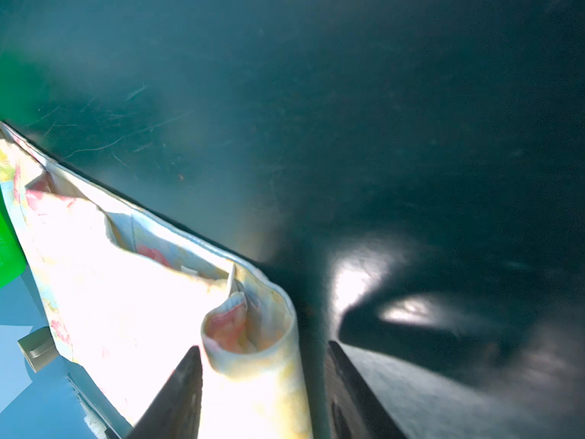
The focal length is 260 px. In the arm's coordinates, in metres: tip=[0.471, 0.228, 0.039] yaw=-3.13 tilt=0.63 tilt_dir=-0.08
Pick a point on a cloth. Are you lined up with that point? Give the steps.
Cloth: at (143, 292)
Going straight down, the gripper lands at: (277, 330)
Error right in the picture ≈ -0.099 m
Error up in the picture ≈ -0.028 m, ignoring height (the point only appears above the landing spot because of the viewpoint)
Picture right, in the arm's axes = (cos(yaw), sin(yaw)) = (cos(-3.13), sin(-3.13)) = (-1.000, -0.012)
Picture up, in the arm's axes = (-sin(yaw), cos(yaw)) = (0.012, -1.000)
Move = error right * picture right + error up * picture up = -0.099 * (-1.000, -0.012) + (-0.028) * (0.012, -1.000) = (0.099, 0.029) m
Target = tip + move = (0.471, 0.228) + (0.099, 0.029) = (0.570, 0.257) m
Length of the move = sqrt(0.099^2 + 0.029^2) = 0.103 m
Lined up (within 0.02 m)? 0.103 >= 0.02, so no
